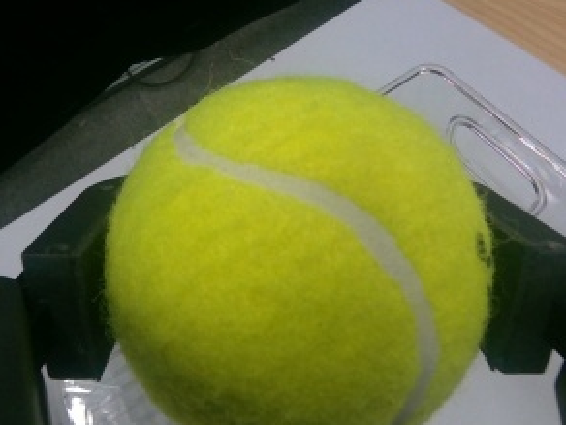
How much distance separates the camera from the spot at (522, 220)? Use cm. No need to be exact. 8 cm
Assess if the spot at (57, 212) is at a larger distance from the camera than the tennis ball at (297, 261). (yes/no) yes
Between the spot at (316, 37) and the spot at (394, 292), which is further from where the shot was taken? the spot at (316, 37)
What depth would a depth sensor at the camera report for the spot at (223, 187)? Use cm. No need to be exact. 6 cm
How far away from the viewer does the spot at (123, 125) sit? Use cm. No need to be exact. 123 cm
